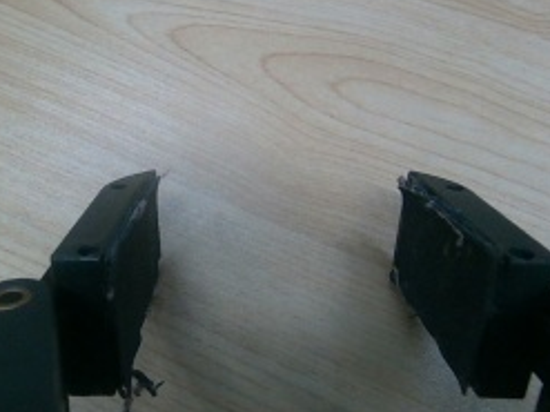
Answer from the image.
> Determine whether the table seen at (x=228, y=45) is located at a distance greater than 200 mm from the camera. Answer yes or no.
No
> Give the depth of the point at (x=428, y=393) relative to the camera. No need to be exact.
113 mm
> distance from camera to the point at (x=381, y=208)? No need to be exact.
135 mm
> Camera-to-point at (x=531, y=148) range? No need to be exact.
141 mm
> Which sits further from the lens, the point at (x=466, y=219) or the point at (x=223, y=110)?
The point at (x=223, y=110)
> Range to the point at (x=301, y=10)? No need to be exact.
164 mm
